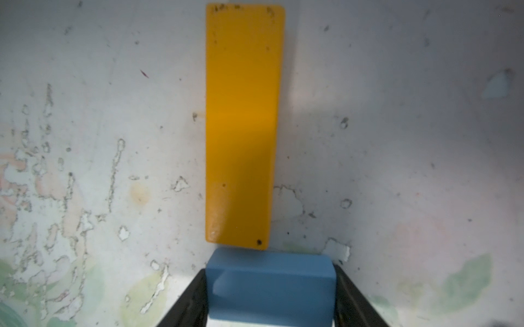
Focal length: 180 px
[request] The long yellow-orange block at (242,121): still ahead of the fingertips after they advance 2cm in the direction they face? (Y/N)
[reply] N
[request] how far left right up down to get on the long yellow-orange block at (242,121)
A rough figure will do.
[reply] Move 1cm left and 7cm up to align with the long yellow-orange block at (242,121).
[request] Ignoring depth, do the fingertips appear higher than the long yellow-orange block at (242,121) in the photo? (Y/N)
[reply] N.
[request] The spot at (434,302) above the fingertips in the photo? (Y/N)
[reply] N.
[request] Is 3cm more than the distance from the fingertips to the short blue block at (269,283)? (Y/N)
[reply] Y
